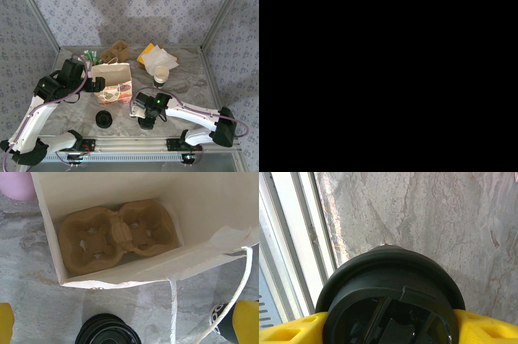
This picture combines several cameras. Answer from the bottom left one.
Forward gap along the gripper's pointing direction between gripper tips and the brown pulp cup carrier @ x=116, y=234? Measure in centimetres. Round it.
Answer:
Estimated 26 cm.
